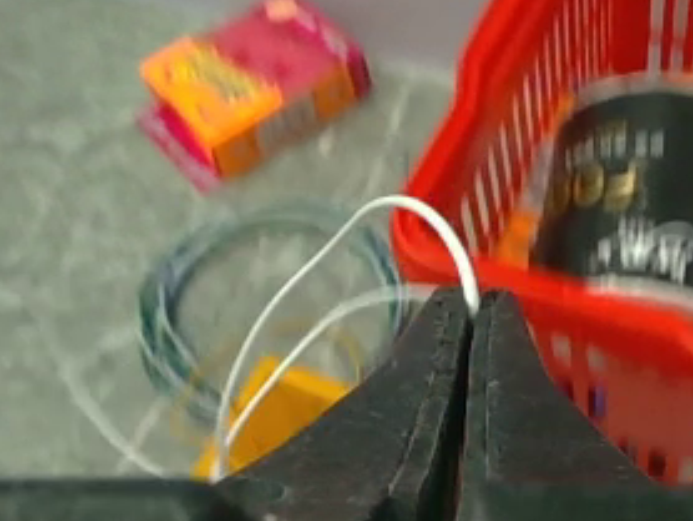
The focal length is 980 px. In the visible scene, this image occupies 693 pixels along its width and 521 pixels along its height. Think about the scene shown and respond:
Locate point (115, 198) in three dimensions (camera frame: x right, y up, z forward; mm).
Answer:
(-161, 46, 730)

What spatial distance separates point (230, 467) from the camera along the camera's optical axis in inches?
20.94

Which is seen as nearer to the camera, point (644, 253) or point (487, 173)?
point (644, 253)

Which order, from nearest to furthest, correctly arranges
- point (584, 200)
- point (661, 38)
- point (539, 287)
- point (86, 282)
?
point (539, 287)
point (584, 200)
point (661, 38)
point (86, 282)

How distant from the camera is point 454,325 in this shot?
0.13m

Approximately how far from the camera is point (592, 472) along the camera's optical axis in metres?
0.08

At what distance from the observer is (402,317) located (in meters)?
0.64

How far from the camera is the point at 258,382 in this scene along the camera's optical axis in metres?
0.60

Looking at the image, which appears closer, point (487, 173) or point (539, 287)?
point (539, 287)

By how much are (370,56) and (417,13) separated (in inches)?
2.69

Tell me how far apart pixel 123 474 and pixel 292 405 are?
12.4 centimetres

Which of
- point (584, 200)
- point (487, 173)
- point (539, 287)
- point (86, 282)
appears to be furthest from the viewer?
point (86, 282)

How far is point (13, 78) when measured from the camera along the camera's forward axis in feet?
2.69

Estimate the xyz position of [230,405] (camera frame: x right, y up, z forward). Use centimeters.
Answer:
(-6.7, -8.6, 61.7)

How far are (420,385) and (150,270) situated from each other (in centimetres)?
59.8

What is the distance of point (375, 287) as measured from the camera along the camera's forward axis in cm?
65.4

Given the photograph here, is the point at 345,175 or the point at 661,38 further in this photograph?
the point at 345,175

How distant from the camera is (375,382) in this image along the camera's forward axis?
107 mm

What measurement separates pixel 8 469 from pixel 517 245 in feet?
1.12

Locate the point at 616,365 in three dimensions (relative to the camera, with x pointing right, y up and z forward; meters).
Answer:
(0.108, -0.042, 0.383)

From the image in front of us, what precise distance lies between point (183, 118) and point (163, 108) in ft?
0.17

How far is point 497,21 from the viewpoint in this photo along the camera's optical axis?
437 millimetres

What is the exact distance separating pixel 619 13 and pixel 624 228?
0.25 m
